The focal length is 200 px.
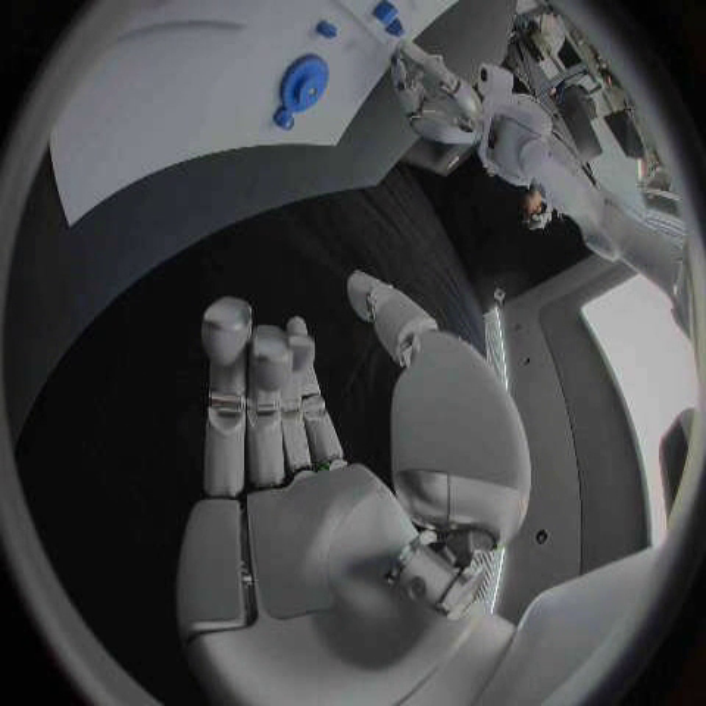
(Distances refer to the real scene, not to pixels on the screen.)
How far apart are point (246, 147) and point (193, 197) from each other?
3.20 inches

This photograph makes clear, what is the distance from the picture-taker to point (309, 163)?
0.31m

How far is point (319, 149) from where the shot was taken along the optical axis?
0.945ft

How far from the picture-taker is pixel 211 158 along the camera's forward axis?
5.79 inches

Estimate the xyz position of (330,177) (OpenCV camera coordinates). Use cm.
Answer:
(-4.2, -34.3, 41.4)

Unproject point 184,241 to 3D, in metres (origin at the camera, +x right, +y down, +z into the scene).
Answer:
(-0.233, -0.126, 0.210)

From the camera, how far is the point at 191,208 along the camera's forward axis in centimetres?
17.9

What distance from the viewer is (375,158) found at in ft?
1.58

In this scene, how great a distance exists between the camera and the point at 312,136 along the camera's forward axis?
0.24 meters

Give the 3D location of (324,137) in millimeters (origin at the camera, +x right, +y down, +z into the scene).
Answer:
(-39, -289, 258)

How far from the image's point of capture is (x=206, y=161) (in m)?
0.15

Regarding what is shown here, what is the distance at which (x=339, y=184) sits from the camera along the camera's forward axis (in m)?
0.48

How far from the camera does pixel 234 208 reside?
10.03 inches
